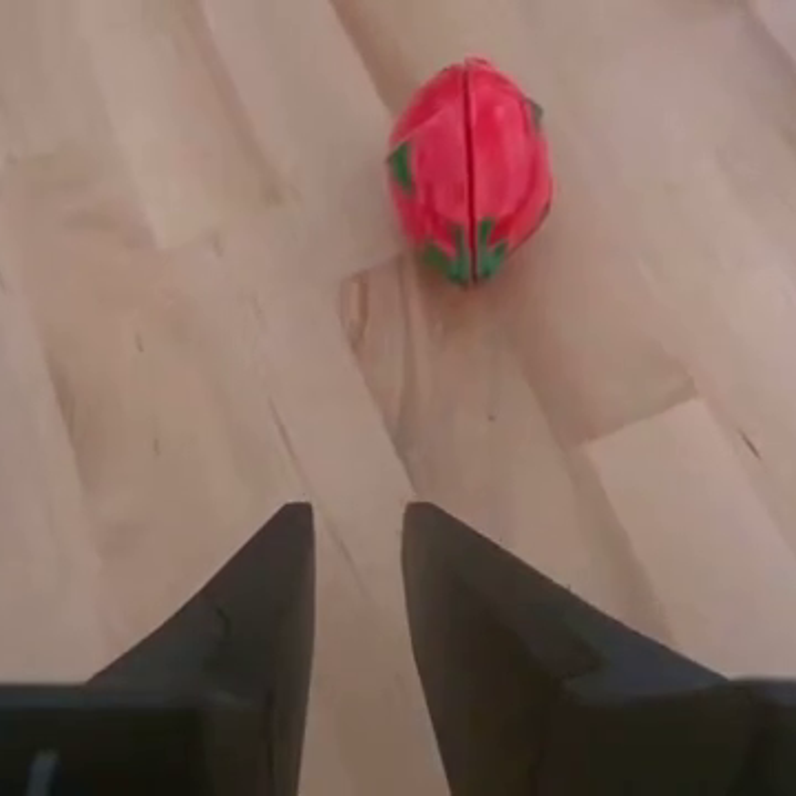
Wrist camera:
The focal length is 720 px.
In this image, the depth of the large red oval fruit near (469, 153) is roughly 19.5 centimeters.
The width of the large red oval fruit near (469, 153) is 5.0 centimeters.
